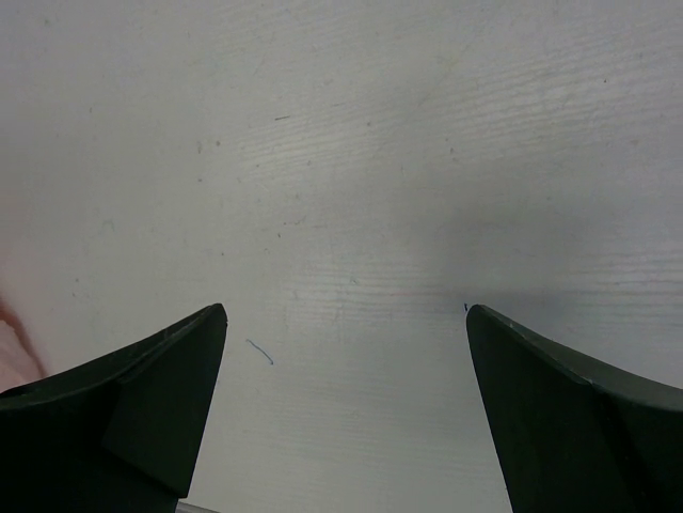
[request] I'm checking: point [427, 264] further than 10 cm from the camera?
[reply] Yes
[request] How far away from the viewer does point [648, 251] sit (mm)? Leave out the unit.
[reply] 173
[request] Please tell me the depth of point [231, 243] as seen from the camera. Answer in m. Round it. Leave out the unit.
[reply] 0.26
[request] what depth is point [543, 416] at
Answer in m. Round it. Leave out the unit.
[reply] 0.09
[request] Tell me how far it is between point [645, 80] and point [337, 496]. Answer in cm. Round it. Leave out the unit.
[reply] 27
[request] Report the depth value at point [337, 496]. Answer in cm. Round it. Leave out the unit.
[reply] 27
